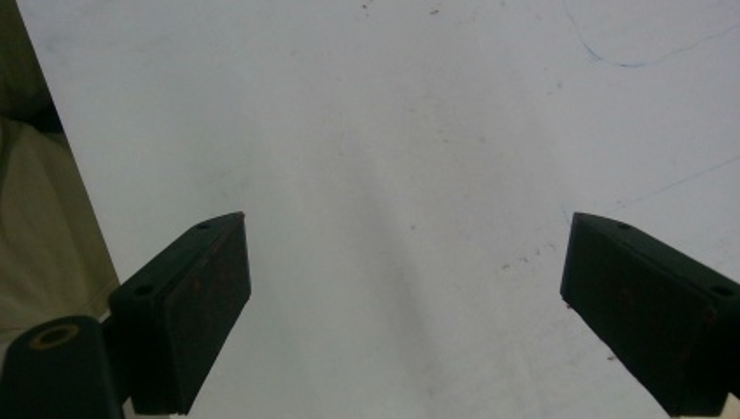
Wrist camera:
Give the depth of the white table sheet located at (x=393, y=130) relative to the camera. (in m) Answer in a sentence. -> Its depth is about 0.220 m.
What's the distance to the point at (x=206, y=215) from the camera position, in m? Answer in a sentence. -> The depth is 0.215 m.
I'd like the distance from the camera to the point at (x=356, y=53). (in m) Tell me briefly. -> Depth: 0.221 m.
